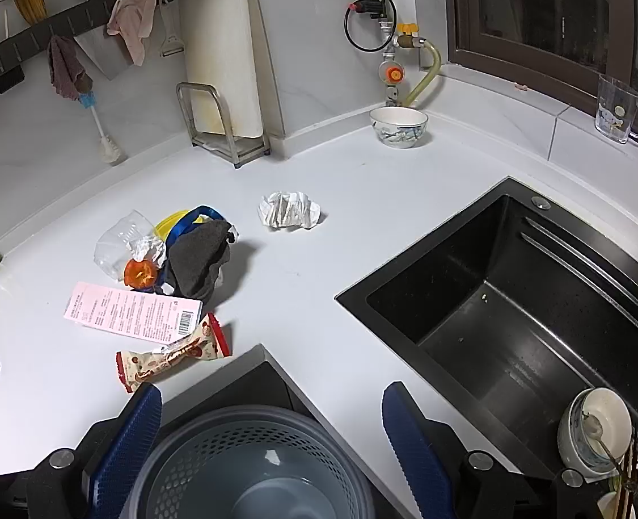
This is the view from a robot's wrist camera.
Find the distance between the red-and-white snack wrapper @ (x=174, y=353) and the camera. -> It's about 311 mm away.
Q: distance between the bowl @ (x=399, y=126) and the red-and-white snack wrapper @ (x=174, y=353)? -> Estimated: 537 mm.
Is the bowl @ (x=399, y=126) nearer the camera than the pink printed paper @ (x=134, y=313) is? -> no
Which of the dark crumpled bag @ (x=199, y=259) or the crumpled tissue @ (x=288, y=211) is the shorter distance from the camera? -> The closer one is the dark crumpled bag.
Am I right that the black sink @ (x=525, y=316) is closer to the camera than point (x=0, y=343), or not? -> no
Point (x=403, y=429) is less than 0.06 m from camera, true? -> no
